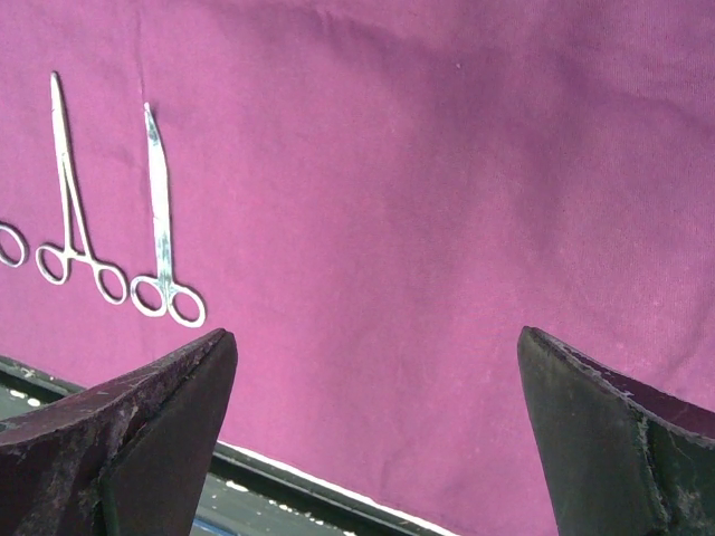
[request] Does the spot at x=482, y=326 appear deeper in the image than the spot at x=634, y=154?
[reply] Yes
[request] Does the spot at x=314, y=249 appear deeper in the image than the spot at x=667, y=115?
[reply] Yes
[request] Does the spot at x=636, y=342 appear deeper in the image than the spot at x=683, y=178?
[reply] Yes
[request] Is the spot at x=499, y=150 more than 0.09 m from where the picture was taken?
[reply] Yes
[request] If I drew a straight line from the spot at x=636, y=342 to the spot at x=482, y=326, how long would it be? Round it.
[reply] 0.07 m
